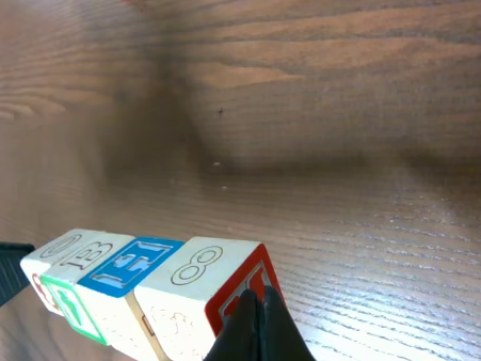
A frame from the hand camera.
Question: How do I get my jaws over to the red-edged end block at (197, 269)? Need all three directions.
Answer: 1.6 cm left, then 0.6 cm up, then 1.3 cm forward

